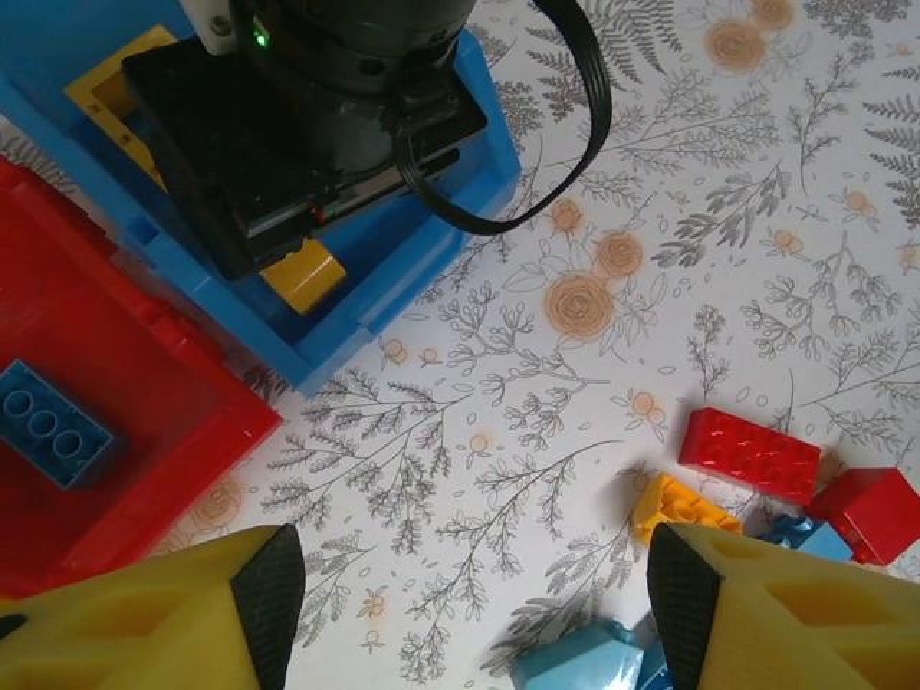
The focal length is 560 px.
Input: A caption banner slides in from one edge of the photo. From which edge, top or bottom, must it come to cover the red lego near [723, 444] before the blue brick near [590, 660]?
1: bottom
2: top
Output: 2: top
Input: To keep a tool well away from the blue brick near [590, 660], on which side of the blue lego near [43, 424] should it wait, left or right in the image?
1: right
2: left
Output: 2: left
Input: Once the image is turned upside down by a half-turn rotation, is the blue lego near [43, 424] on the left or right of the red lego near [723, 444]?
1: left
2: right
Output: 2: right
